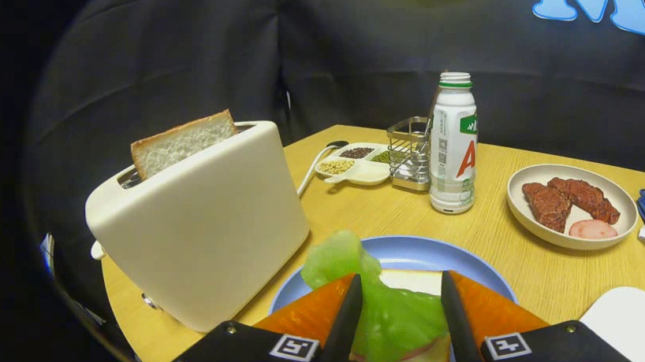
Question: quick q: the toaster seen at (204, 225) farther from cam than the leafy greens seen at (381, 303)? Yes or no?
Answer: yes

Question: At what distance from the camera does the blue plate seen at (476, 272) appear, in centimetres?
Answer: 19.3 centimetres

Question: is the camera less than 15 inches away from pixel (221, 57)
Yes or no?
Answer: no

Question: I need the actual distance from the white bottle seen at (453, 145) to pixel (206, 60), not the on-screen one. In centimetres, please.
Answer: 86.2 centimetres

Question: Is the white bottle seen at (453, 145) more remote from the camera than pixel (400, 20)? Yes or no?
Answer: no

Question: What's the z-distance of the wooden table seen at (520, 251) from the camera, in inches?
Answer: 8.8 inches

